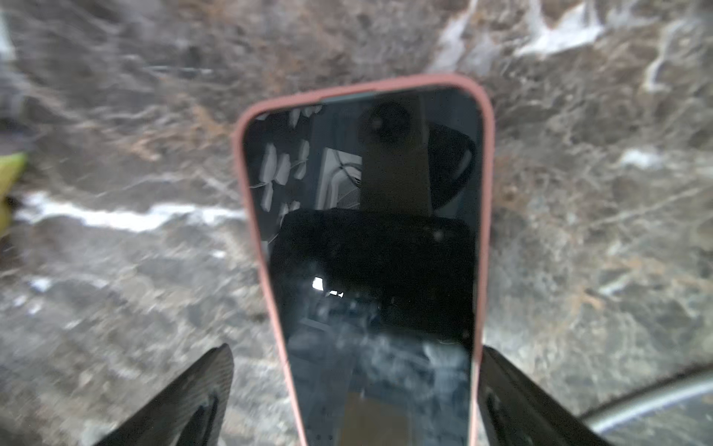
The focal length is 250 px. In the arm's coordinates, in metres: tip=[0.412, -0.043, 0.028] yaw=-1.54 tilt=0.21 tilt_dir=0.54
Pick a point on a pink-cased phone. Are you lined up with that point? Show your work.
Pink-cased phone: at (419, 81)
Spot straight below the gripper: (352, 343)
Offset right in the image ~ 0.020 m
Offset up in the image ~ 0.089 m
Image right, in the arm's axes = (cos(yaw), sin(yaw)) = (cos(-1.54), sin(-1.54)) = (0.031, -1.000)
Image up, in the arm's axes = (-sin(yaw), cos(yaw)) = (1.000, 0.031)
Move = offset right * image right + offset up * image up = 0.020 * (0.031, -1.000) + 0.089 * (1.000, 0.031) = (0.090, -0.017) m
Target = tip + move = (0.412, -0.043) + (0.090, -0.017) = (0.502, -0.060) m
Length of the move = sqrt(0.090**2 + (-0.017)**2) = 0.092 m
Lined up (within 0.02 m)? 0.092 >= 0.02, so no
